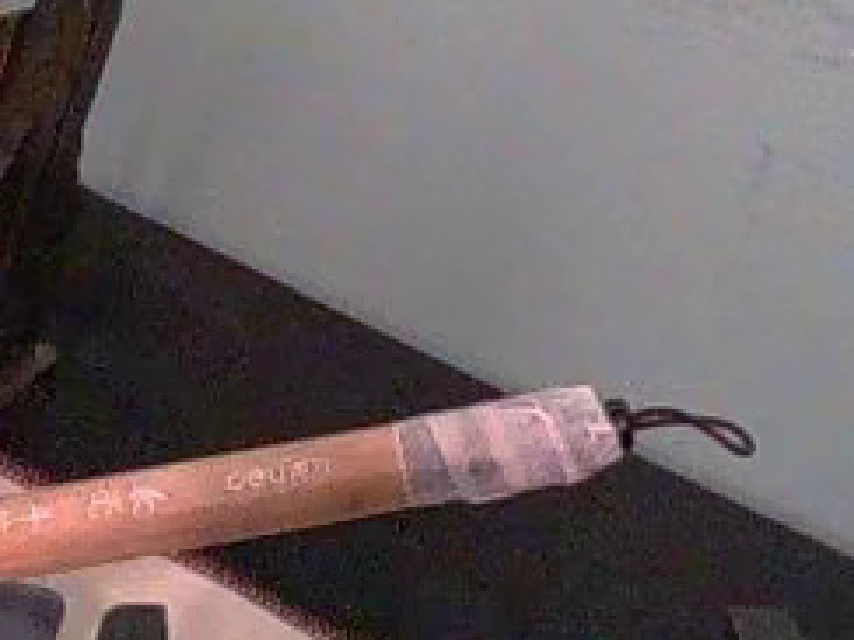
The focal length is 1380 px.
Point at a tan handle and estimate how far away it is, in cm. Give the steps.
Position in the image: (519, 442)
Opposite edges: (238, 452), (255, 538)
Size in pixels = √((255 - 238)² + (538 - 452)²) = 88 px
True size ≈ 1.3 cm
Depth = focal length · true size / size in pixels = 1380 · 1.3 / 88 = 20.4 cm
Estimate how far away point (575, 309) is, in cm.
46.2
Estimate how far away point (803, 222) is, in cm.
43.1
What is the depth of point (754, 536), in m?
0.448
